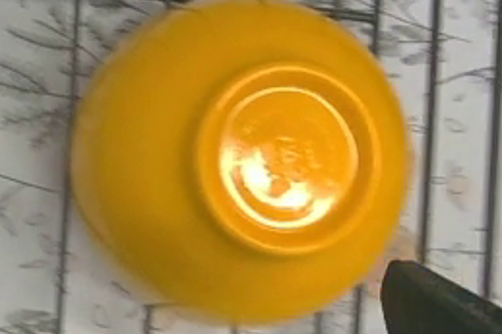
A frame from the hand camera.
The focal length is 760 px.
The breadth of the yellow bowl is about 93 mm.
